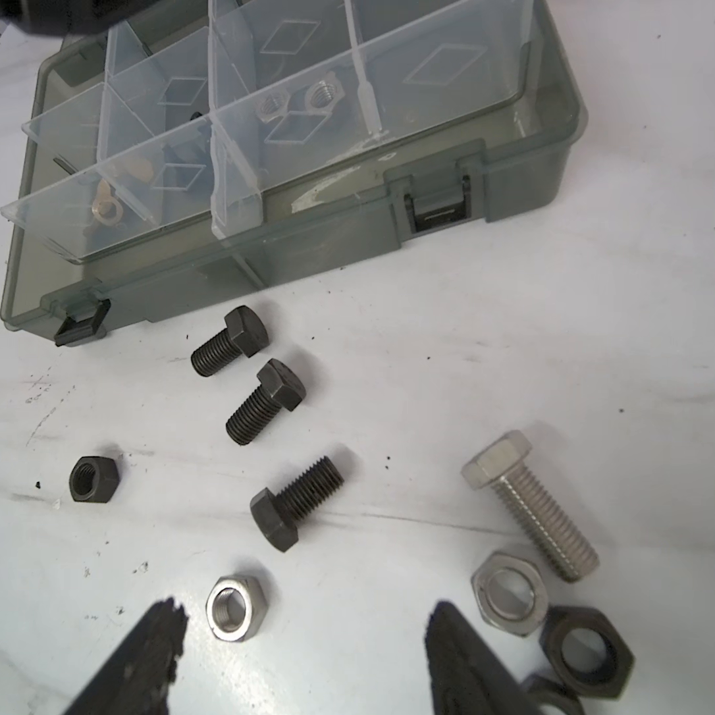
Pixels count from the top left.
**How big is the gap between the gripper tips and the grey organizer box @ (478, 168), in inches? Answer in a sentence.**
The grey organizer box @ (478, 168) sits 6.5 inches from the gripper's fingertips.

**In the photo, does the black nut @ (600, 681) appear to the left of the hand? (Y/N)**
N

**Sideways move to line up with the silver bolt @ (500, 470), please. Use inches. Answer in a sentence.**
The TCP must translate sideways to align with the silver bolt @ (500, 470), by 2.9 inches right.

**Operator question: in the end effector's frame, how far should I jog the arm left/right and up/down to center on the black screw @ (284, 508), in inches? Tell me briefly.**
Move the gripper 0.1 inches left and 1.9 inches down.

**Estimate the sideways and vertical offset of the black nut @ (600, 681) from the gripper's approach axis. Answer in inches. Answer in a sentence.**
It's 3.9 inches right and 2.3 inches down in the gripper's frame.

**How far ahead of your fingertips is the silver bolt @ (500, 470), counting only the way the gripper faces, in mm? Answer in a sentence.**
Depth-wise, along the approach, the silver bolt @ (500, 470) lies in front of the fingers by 65 millimetres.

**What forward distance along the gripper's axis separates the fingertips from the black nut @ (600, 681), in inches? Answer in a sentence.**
Only counting the approach direction, the black nut @ (600, 681) is forward of the fingertip plane by 0.9 inches.

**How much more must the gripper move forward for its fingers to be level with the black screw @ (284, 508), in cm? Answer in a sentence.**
The approach depth from the fingertips to the black screw @ (284, 508) is about 8.6 centimetres.

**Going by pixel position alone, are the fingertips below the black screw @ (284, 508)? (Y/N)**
Y.

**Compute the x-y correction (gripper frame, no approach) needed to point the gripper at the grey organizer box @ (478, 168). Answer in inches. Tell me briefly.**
Shift 2.9 inches right and 3.0 inches up.

